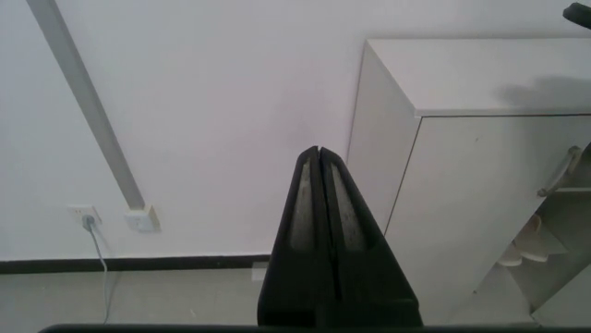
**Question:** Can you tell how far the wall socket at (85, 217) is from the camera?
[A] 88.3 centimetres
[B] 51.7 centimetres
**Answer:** [A] 88.3 centimetres

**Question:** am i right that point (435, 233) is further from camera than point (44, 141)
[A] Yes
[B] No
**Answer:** [B] No

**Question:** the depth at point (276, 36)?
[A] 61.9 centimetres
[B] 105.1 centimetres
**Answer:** [A] 61.9 centimetres

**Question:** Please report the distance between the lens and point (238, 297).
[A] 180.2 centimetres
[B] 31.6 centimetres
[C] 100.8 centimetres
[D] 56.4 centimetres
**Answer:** [C] 100.8 centimetres

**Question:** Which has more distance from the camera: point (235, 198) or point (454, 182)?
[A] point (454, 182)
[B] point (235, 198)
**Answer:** [B] point (235, 198)

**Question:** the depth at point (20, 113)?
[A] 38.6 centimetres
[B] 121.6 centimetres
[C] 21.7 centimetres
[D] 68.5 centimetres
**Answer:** [D] 68.5 centimetres

